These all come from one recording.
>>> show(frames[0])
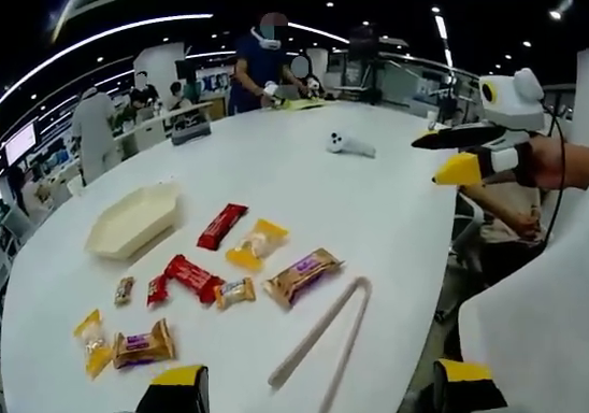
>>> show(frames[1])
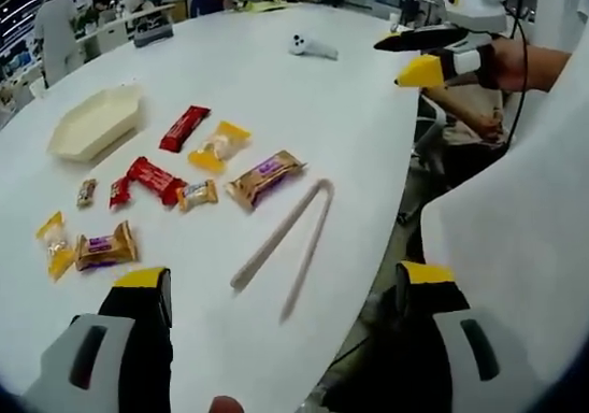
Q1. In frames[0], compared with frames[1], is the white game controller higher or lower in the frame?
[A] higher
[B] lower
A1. [B] lower

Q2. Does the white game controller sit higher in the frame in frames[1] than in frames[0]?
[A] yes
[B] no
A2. [A] yes

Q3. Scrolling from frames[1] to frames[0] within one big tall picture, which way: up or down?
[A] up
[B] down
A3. [A] up

